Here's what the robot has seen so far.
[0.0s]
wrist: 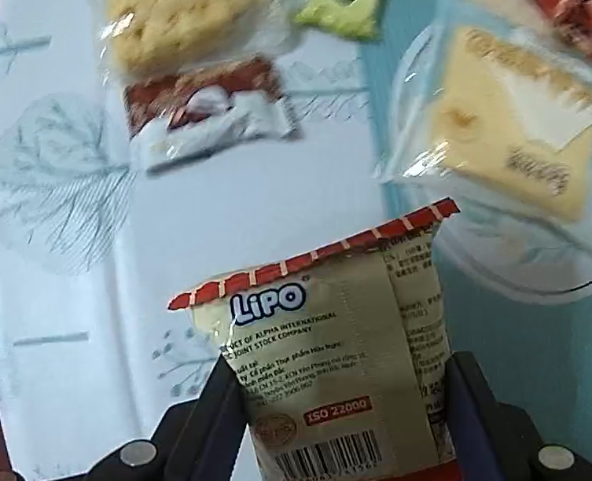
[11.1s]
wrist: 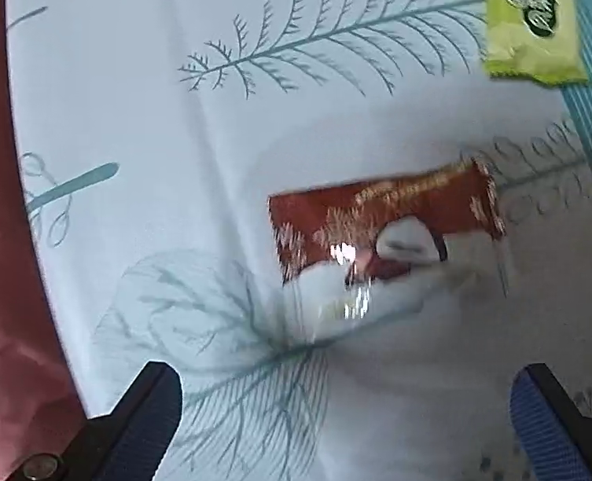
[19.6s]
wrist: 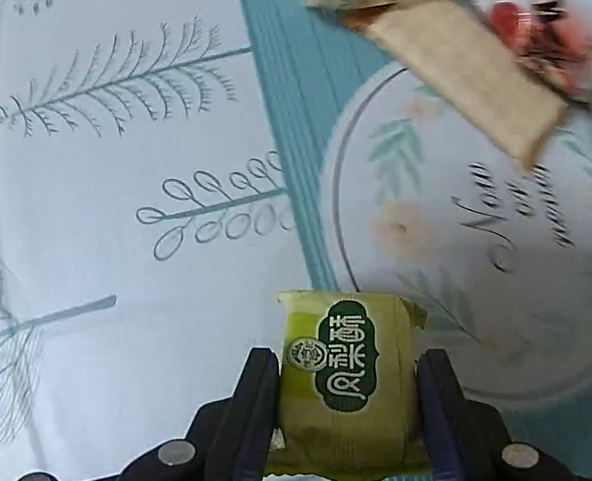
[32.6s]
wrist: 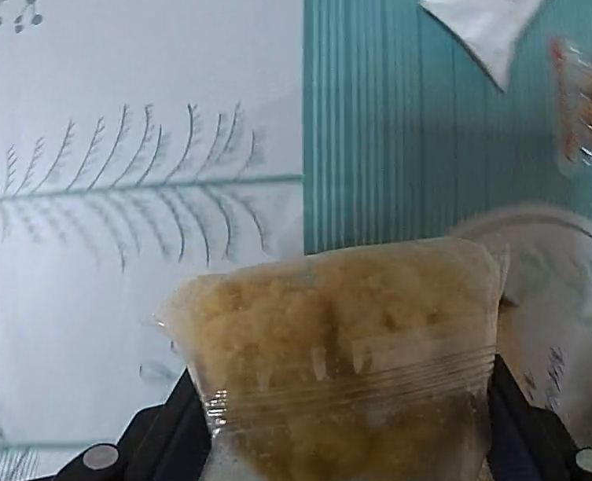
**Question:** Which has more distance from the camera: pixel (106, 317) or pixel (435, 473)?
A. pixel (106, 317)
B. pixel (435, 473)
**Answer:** A

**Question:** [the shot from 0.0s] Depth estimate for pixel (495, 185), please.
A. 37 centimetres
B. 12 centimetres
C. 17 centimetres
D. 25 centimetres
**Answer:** D

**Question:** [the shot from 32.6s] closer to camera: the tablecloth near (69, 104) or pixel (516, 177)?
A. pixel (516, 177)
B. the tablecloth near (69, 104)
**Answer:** B

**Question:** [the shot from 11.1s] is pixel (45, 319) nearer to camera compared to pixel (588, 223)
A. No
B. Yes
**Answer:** A

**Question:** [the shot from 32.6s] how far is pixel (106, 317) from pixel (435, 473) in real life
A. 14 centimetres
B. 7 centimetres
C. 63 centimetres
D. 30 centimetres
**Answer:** A

